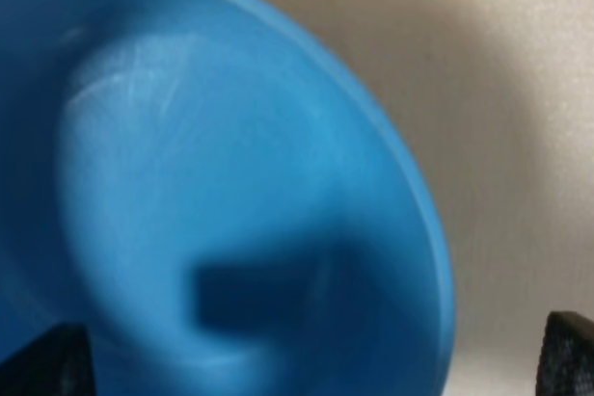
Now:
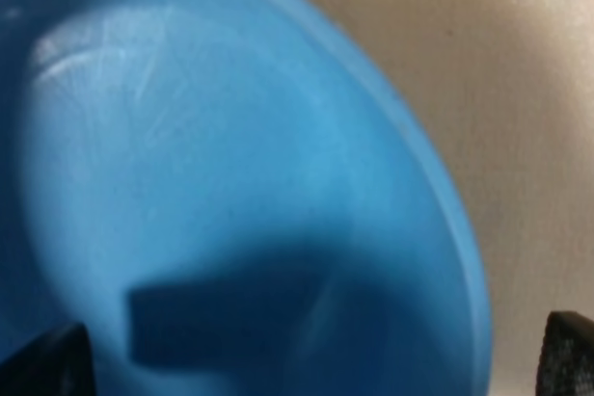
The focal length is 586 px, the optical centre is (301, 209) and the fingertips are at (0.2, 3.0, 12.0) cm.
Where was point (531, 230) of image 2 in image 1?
[502, 227]
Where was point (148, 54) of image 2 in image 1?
[171, 74]
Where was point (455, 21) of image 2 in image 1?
[433, 47]
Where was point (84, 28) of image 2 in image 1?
[119, 52]
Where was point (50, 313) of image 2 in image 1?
[81, 302]
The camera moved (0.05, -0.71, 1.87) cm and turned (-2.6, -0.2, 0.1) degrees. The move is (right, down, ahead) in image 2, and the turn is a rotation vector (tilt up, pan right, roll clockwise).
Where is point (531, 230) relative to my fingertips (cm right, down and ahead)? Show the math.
Match in image 1: (502, 227)
Lens distortion: small
With the camera's turn undone = (502, 227) rotated by (2.6, 0.2, -0.1) degrees = (504, 200)
Parallax in y = 200 − 230 = -30 px
Pixels from centre = 200 − 209 = -9 px
Depth = (focal length × move down − pixels from centre × move ahead) / parallax = (586 × (-0.71) − (-9) × 1.87) / (-30) = (-416.06 − (-16.83)) / (-30) = -399.23 / (-30) = 13.3 cm
Right of the camera = (x − centre x) × depth / focal length = (531 − 301) × 13.3 / 586 = 5.2 cm
Down from the camera = (y − centre y) × depth / focal length = (230 − 209) × 13.3 / 586 = 0.5 cm
From the fingertips = (right, down, depth) − fingertips = (5.2, 0.5, 13.3) − (0.2, 3.0, 12.0) = (5.0, -2.5, 1.3) cm
Between the fingers? no
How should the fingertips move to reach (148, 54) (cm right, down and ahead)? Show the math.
Match in image 1: (171, 74)
Lens distortion: small
With the camera's turn undone = (171, 74) rotated by (2.6, 0.2, -0.1) degrees = (171, 46)
Parallax in x = 171 − 148 = 23 px
Pixels from centre = 171 − 301 = -130 px
Depth = (focal length × move right − pixels from centre × move ahead) / parallax = (586 × 0.05 − (-130) × 1.87) / 23 = (29.3 − (-243.1)) / 23 = 272.4 / 23 = 11.8 cm
Right of the camera = (x − centre x) × depth / focal length = (148 − 301) × 11.8 / 586 = -3.1 cm
Down from the camera = (y − centre y) × depth / focal length = (54 − 209) × 11.8 / 586 = -3.1 cm
From the fingertips = (right, down, depth) − fingertips = (-3.1, -3.1, 11.8) − (0.2, 3.0, 12.0) = (-3.3, -6.1, -0.2) cm
Between the fingers? no
